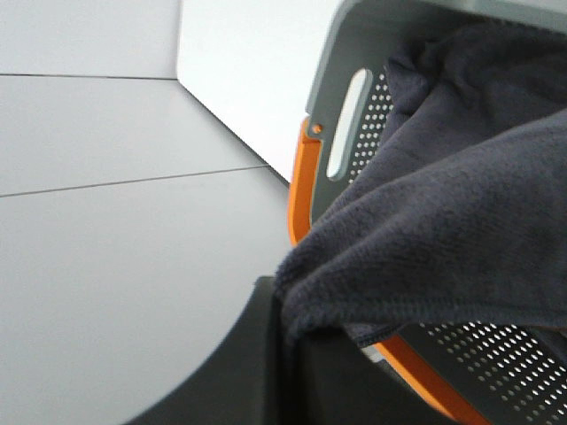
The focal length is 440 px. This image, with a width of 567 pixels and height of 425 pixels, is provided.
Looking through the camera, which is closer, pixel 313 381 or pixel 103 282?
pixel 313 381

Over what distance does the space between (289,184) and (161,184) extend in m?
0.222

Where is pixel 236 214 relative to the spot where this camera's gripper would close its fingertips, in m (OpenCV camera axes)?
(-0.071, 0.002, 0.571)

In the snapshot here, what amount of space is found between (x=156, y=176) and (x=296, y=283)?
655 mm

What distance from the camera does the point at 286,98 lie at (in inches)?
29.15

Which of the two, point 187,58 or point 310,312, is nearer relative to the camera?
point 310,312

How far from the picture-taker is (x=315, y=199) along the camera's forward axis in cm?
46.6

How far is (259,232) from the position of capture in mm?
668

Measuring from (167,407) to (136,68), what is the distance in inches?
41.28

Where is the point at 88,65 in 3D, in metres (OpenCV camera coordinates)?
(-0.417, -0.276, 0.950)

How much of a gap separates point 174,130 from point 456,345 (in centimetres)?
65.9

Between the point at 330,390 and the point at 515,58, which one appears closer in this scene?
the point at 330,390

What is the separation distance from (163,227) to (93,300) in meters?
0.154

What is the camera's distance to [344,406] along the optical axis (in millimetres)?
62

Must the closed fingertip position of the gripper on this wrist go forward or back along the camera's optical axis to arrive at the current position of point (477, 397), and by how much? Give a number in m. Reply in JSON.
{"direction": "forward", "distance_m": 0.221}

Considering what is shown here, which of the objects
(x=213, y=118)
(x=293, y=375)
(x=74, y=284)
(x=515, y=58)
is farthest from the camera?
(x=213, y=118)

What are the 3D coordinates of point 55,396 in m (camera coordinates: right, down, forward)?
(-0.206, 0.185, 0.401)

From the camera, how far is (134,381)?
1.411 feet

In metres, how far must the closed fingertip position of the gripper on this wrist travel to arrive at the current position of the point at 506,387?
0.321

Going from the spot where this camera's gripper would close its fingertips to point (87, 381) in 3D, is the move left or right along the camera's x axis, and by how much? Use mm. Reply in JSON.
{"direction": "left", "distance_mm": 184}

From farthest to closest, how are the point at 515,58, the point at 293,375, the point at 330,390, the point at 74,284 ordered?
the point at 74,284 > the point at 515,58 > the point at 293,375 > the point at 330,390

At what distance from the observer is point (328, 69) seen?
383mm

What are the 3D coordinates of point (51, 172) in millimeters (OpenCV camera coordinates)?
(-351, -32, 672)

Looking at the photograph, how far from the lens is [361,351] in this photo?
0.081 meters

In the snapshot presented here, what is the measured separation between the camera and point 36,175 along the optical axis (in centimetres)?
65.8

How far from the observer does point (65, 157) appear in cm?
71.3

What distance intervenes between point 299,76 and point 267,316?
25.58 inches
